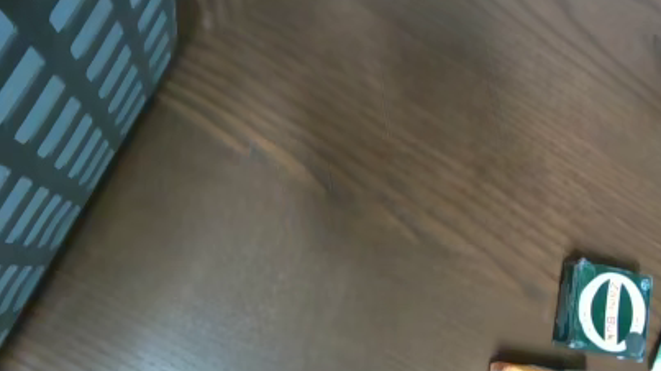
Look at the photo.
### how far away is the green box from the camera in this shot
Tell me briefly.
Its depth is about 0.383 metres.

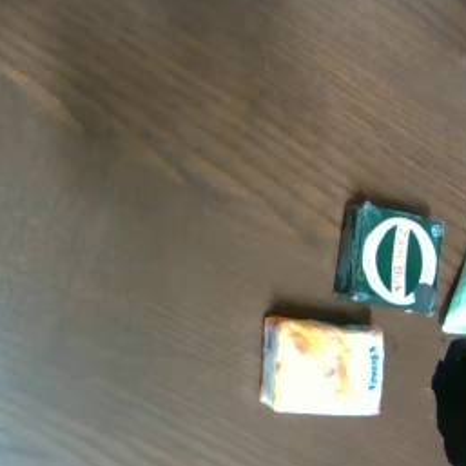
### how far away is the green box from the camera in this shot
Tell me briefly.
Its depth is about 0.379 metres.

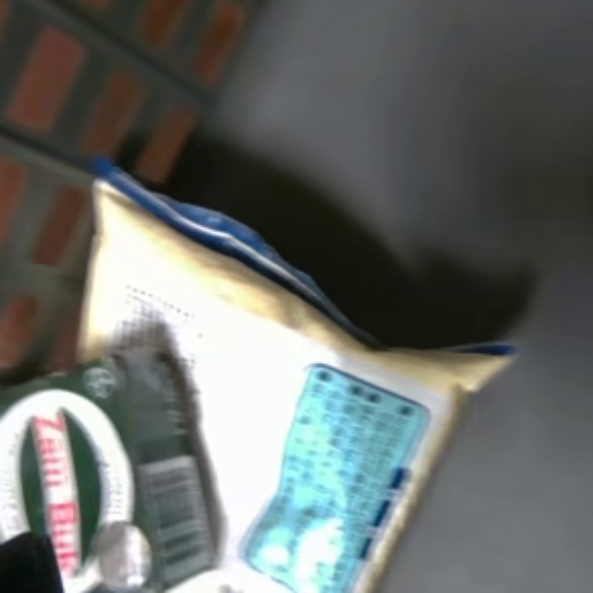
### how far away is the green packet located at [96, 468] from the camera in this shot
Tell me briefly.
Its depth is about 0.173 metres.

